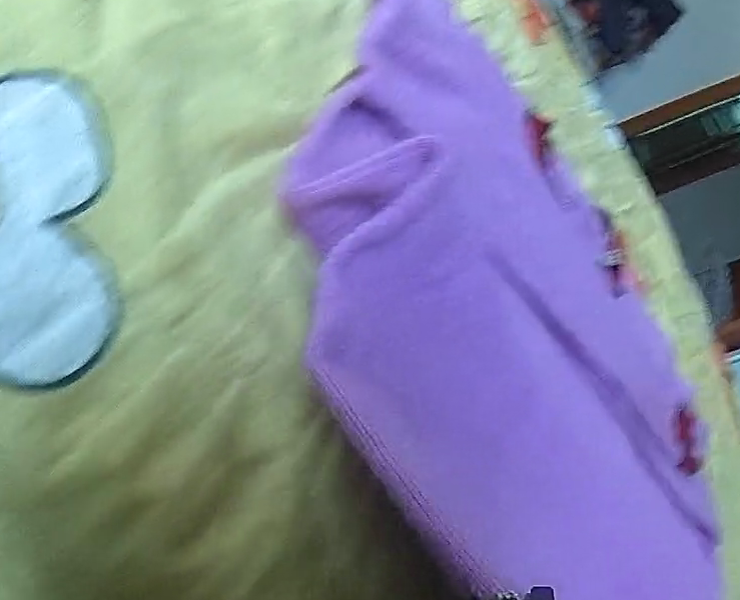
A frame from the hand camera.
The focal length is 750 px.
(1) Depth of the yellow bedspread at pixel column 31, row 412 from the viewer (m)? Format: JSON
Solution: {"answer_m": 0.155}
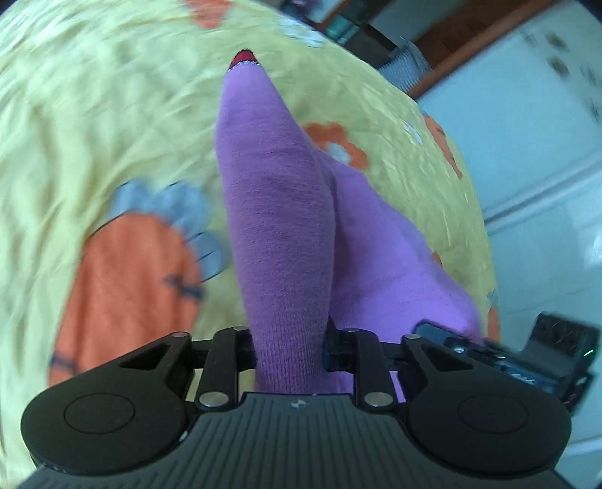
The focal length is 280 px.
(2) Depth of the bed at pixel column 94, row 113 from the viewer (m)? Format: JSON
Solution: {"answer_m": 0.167}
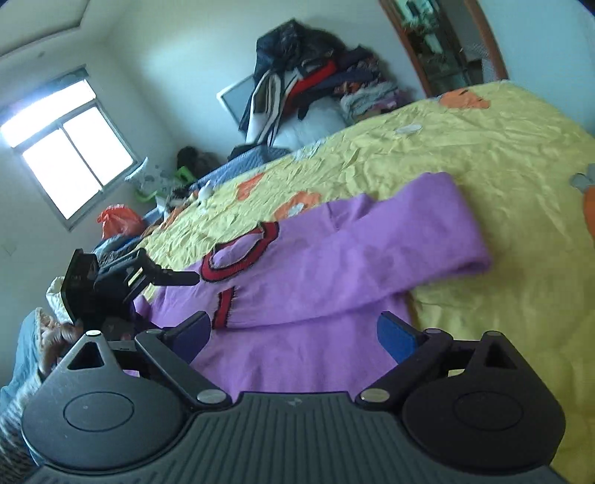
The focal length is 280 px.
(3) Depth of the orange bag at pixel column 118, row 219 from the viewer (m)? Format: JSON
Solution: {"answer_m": 1.553}
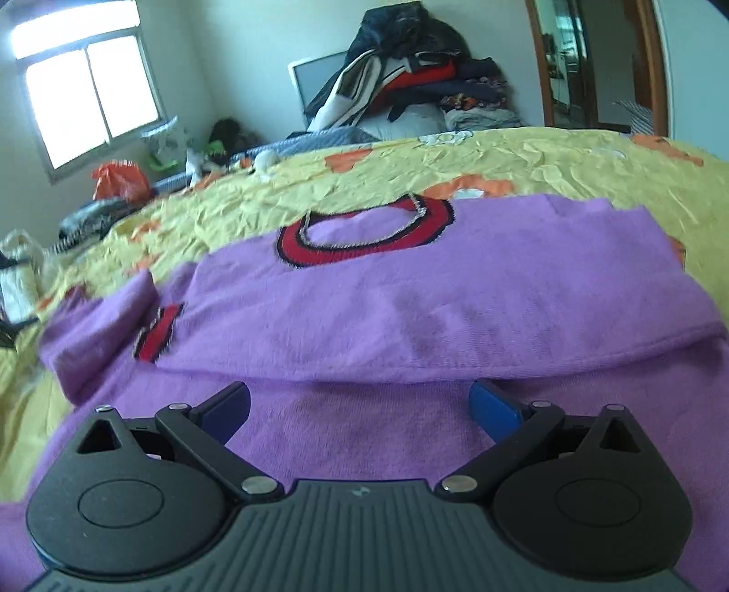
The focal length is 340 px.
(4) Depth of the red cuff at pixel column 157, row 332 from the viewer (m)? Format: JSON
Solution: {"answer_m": 0.244}
